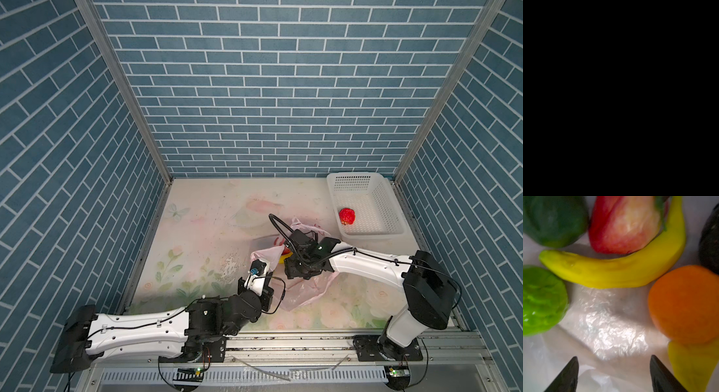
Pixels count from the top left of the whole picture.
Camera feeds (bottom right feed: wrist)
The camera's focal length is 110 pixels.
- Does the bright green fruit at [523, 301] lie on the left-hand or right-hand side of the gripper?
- left
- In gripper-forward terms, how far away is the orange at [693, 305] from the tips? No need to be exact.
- 0.01 m
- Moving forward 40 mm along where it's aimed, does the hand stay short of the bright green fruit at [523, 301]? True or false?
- false
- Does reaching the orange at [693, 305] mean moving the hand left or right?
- right
